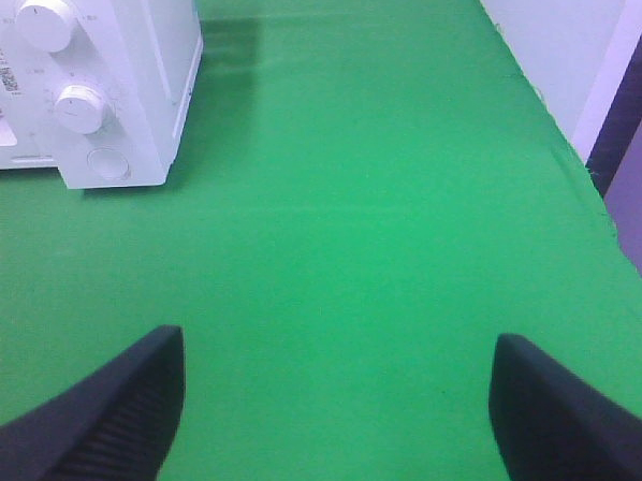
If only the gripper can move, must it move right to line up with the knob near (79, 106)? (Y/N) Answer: N
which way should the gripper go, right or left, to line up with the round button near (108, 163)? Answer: left
